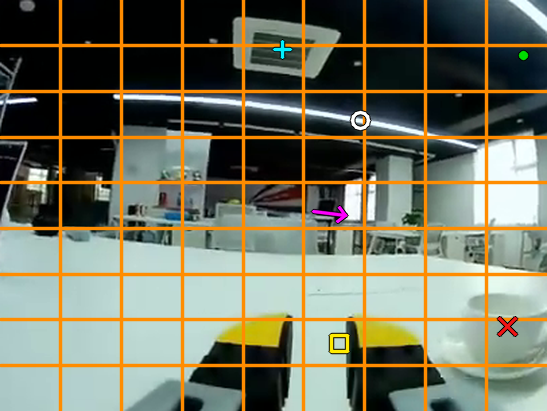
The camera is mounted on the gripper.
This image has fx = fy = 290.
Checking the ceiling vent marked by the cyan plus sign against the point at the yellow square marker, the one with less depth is the point at the yellow square marker.
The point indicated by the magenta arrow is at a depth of 17.7 feet.
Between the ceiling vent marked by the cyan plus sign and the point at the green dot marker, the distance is 8.6 feet.
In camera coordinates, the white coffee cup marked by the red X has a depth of 0.6 feet.
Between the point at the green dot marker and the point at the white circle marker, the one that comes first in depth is the point at the green dot marker.
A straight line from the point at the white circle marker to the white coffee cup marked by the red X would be 14.3 feet long.
